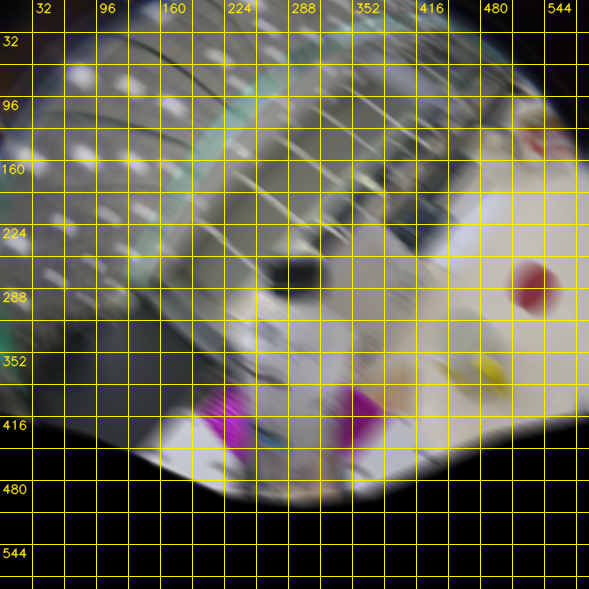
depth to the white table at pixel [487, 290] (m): 0.29
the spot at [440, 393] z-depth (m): 0.26
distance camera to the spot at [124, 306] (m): 3.55
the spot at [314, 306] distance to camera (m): 0.09
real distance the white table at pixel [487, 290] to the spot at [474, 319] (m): 0.14
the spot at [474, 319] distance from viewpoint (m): 0.22
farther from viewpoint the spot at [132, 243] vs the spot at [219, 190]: spot at [219, 190]
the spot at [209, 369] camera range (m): 4.03
